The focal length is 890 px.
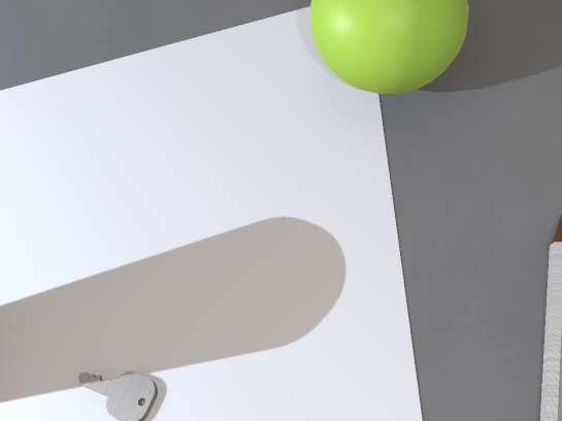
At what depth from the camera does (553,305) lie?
393 mm

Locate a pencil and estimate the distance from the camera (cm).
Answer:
[555, 350], 38.4 cm

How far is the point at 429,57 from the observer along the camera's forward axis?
0.43m

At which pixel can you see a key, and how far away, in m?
(125, 395), 0.453 m

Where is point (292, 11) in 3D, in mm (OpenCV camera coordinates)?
(7, -121, 538)

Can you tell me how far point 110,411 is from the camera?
1.482ft

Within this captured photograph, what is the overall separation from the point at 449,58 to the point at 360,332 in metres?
0.14

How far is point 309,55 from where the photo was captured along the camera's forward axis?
1.700 feet

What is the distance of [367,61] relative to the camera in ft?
1.43

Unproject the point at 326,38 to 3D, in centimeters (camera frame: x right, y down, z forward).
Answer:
(2.3, -8.6, 44.5)

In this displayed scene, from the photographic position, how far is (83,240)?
51.2cm

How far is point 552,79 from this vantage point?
0.46 m

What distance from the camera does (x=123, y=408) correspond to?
45.0 centimetres
